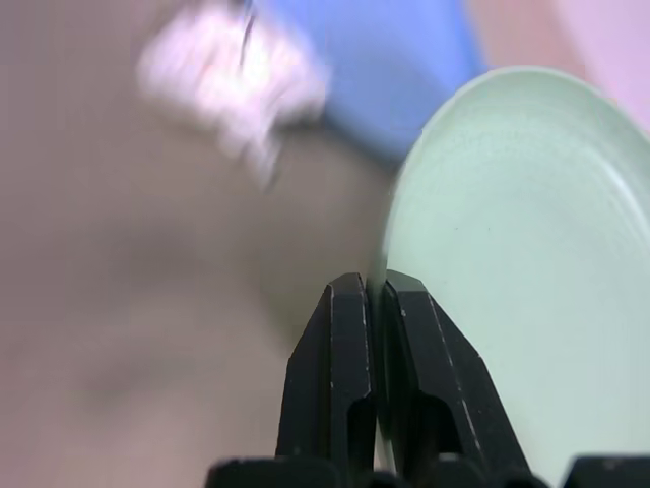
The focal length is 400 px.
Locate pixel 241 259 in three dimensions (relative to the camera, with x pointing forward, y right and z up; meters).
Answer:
(0.160, -0.031, -0.005)

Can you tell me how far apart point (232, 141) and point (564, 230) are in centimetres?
14.1

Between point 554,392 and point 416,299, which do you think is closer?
point 416,299

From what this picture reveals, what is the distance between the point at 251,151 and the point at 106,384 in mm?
103

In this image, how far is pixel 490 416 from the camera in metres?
0.06

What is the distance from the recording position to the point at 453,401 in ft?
0.20

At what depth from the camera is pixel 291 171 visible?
0.18 metres

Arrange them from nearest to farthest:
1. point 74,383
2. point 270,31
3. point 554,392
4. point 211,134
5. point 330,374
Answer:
point 330,374
point 74,383
point 554,392
point 211,134
point 270,31

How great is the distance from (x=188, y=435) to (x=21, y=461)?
0.145ft

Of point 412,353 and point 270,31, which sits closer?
point 412,353

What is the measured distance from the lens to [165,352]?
0.440 feet

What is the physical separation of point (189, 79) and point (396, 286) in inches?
5.12

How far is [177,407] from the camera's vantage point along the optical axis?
0.13 metres

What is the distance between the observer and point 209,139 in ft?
0.53

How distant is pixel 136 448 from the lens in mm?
122

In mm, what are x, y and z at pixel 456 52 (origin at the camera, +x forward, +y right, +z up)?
(303, 103, 147)

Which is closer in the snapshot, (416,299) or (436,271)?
(416,299)

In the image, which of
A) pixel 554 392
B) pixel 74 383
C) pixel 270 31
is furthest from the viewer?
pixel 270 31

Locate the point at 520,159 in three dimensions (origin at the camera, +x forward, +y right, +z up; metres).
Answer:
(0.154, 0.077, 0.033)

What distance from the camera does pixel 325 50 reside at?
0.710 ft

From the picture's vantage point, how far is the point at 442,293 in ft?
0.42

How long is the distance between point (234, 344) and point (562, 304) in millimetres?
125
